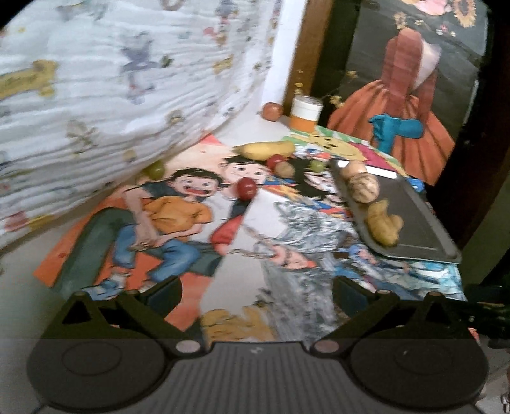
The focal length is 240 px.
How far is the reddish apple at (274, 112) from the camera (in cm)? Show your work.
Real span: about 6.1 cm
Edges: (262, 109), (282, 114)
Span in pixels = sqrt((282 - 262)^2 + (114 - 109)^2) = 21 px
Depth = focal length * real span / span in pixels = 240 * 6.1 / 21 = 69.7 cm
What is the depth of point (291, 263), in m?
0.23
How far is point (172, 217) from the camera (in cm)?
24.2
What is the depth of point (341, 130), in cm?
89.6
